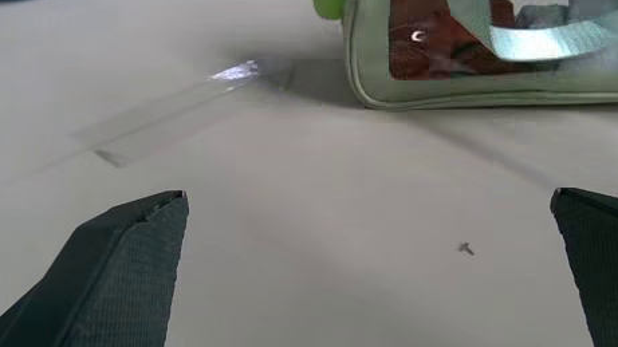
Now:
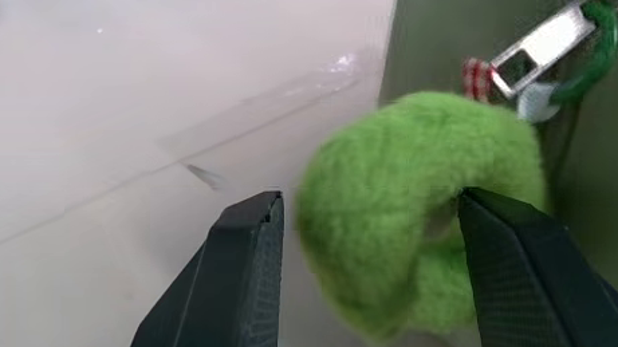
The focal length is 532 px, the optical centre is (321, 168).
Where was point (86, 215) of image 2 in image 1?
[3, 192]
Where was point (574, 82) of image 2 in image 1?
moved
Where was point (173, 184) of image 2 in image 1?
[82, 165]
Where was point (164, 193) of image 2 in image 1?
[73, 173]
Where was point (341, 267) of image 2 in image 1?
moved
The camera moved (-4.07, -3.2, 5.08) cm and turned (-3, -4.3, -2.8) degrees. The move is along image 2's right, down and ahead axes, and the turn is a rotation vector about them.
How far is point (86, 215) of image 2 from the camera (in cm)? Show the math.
Same point in image 1: (3, 192)
Lens distortion: small
Corrected for the turn = (3, 192) rotated by (3, 4.3, 2.8) degrees = (55, 150)
Disparity in y = 150 − 215 = -65 px
Pixels from centre = 150 − 168 = -18 px
Depth = (focal length × move down − pixels from centre × move ahead) / disparity = (532 × (-3.2) − (-18) × 5.08) / (-65) = (-1702.4 − (-91.44)) / (-65) = -1610.96 / (-65) = 24.8 cm
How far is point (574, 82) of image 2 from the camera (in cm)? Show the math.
Same point in image 1: it moved, so can't triangulate
Estimated depth ≈ 10.0 cm
